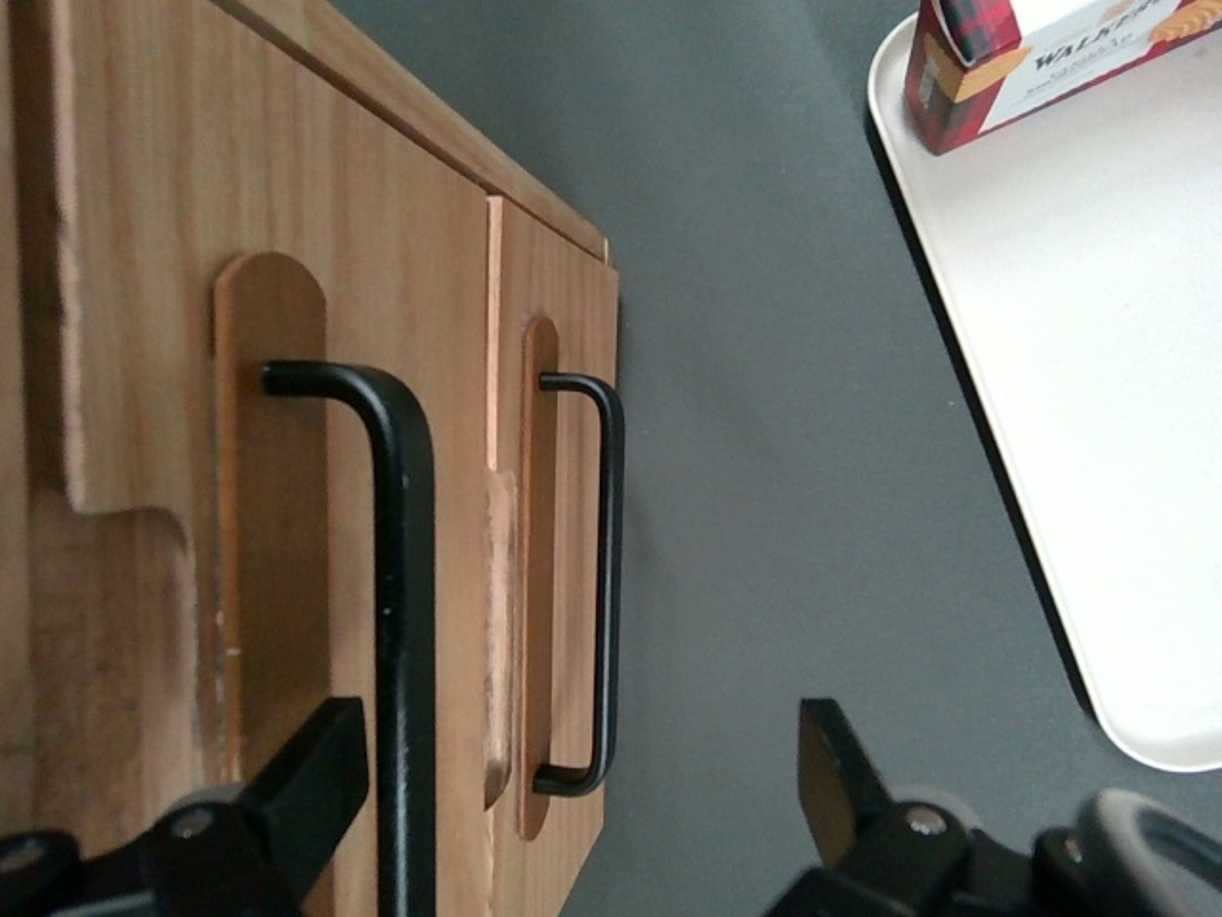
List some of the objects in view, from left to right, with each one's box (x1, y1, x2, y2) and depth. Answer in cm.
wooden cabinet: [0, 0, 617, 915], 13.0 cm
white tray: [869, 19, 1222, 772], 34.7 cm
red cookie box: [905, 0, 1222, 155], 26.7 cm

